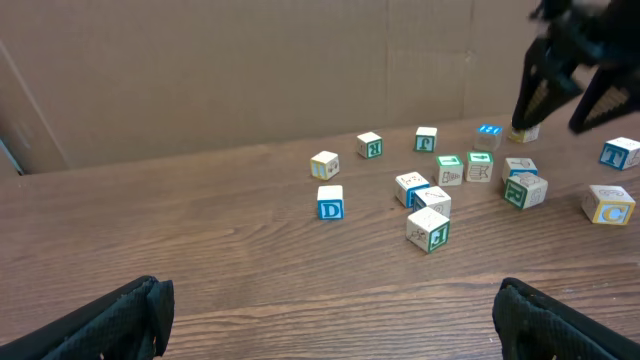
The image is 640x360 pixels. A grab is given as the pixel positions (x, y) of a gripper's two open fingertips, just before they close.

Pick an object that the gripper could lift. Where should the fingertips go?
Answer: [[304, 173], [346, 168]]

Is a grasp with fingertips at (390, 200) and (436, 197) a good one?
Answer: Yes

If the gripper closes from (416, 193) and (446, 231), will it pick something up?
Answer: No

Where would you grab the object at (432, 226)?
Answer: [[406, 214], [457, 211]]

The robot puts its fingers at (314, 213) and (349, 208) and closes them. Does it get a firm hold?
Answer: Yes

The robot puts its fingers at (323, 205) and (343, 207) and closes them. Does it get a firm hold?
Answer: No

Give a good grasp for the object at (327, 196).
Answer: [[311, 208], [352, 207]]

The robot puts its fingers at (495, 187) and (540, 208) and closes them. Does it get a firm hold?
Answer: Yes

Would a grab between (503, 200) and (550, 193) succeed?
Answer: Yes

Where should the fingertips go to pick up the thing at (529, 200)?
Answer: [[494, 189], [554, 200]]

